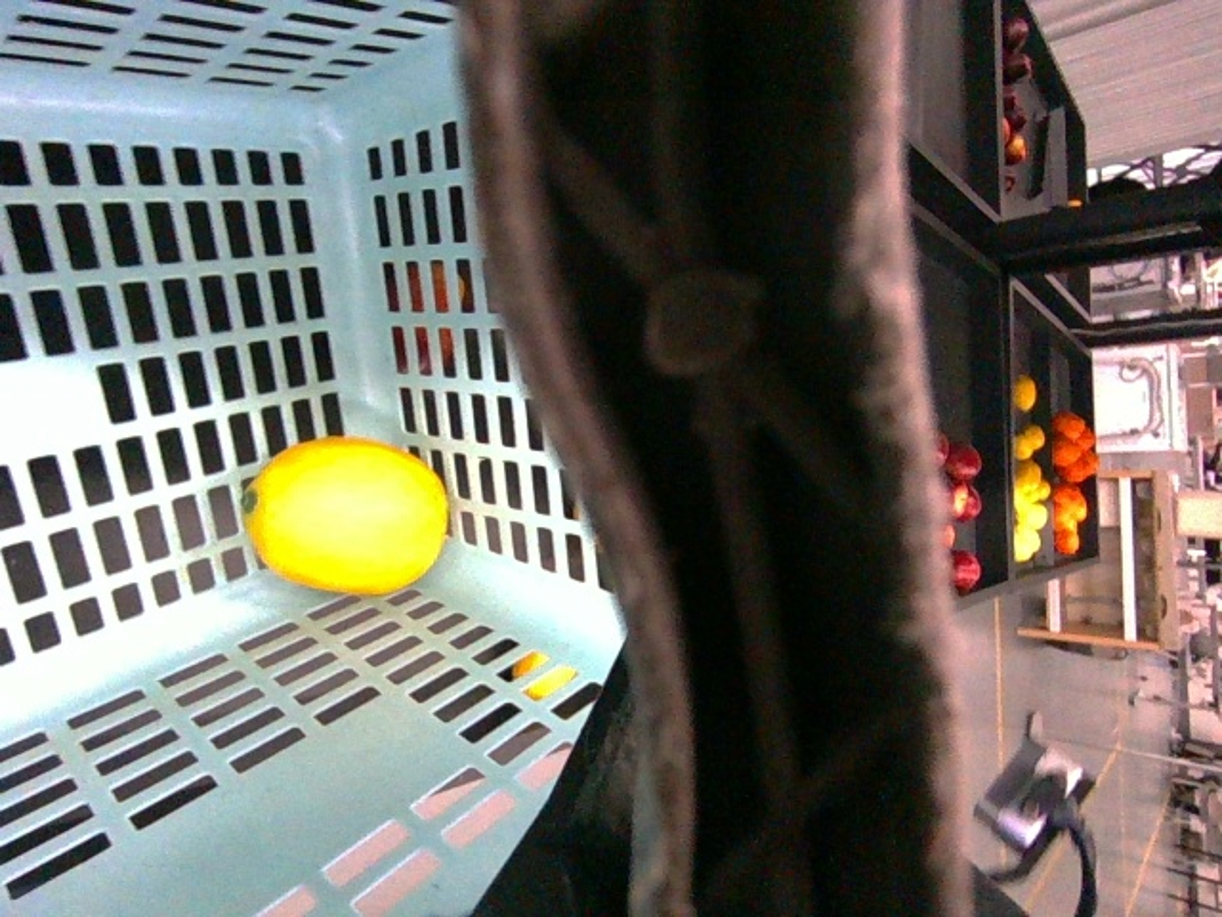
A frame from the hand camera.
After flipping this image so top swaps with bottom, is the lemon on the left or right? left
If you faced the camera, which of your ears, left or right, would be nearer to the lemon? right
